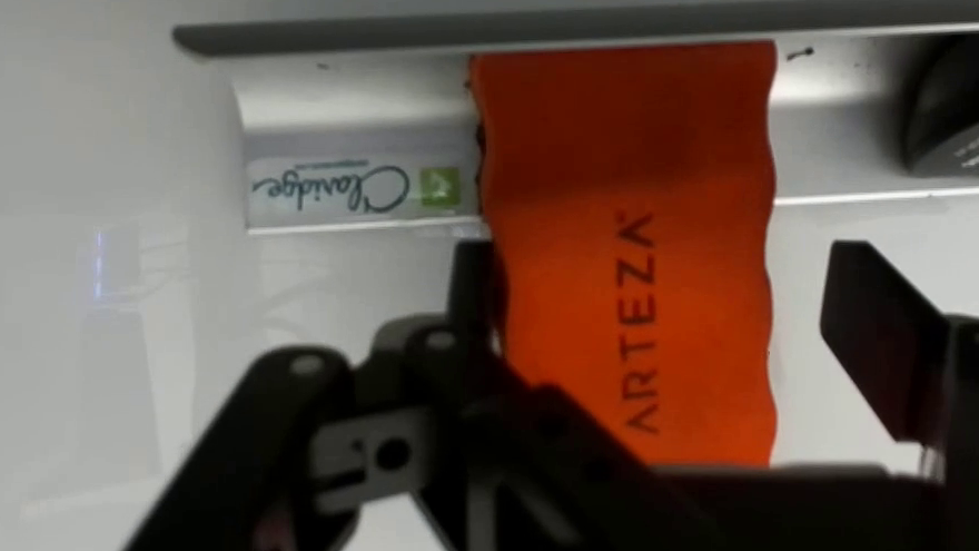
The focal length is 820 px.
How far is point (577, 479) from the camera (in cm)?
8.6
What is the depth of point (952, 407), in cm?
9.8
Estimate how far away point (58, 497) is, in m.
0.221
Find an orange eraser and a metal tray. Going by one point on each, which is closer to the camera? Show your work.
Orange eraser: at (643, 145), depth ≈ 15.0 cm
Metal tray: at (838, 155), depth ≈ 19.8 cm
Compare the depths: 15.0 < 19.8
Closer to the camera: orange eraser
